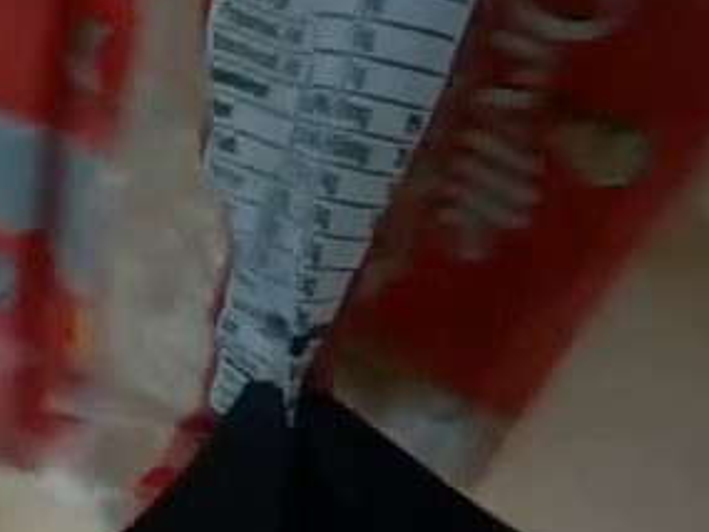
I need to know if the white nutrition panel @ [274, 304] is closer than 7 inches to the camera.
yes

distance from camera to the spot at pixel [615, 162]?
approx. 5.6 inches

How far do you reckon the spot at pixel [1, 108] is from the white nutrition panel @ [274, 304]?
approx. 4.4 inches

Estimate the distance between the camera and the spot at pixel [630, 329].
approx. 6.4 inches

